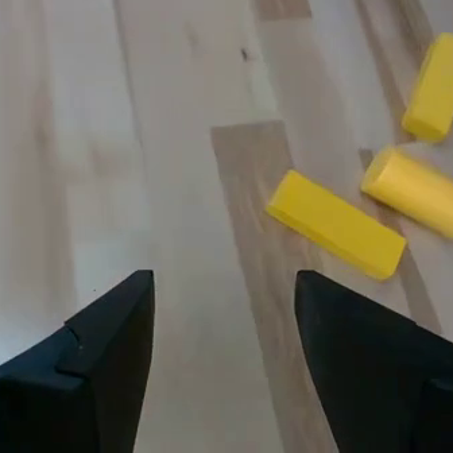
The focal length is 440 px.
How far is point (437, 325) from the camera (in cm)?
24.2
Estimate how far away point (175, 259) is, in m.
0.233
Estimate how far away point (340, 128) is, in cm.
27.2
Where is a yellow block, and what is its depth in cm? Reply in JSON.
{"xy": [306, 205], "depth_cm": 23.6}
